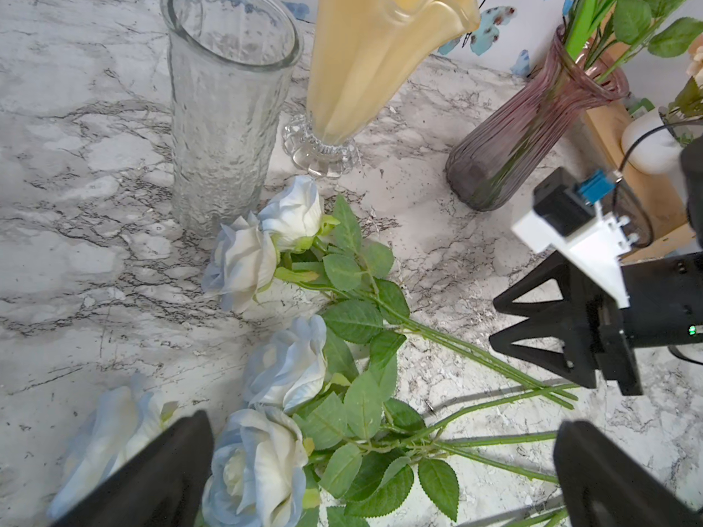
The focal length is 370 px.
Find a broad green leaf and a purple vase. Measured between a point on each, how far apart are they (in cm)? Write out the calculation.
Broad green leaf: at (438, 478), depth ≈ 30.4 cm
Purple vase: at (504, 148), depth ≈ 43.1 cm
Difference across the image ≈ 29.2 cm
Depth difference = 43.1 - 30.4 = 12.7 cm
Total distance = sqrt(difference across the image^2 + depth difference^2) = sqrt(29.2^2 + 12.7^2) = 31.8 cm
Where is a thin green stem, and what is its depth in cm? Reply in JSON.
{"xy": [445, 446], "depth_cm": 33.5}
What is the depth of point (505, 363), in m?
0.420
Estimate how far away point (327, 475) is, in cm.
26.9
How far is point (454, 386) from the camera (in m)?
0.386
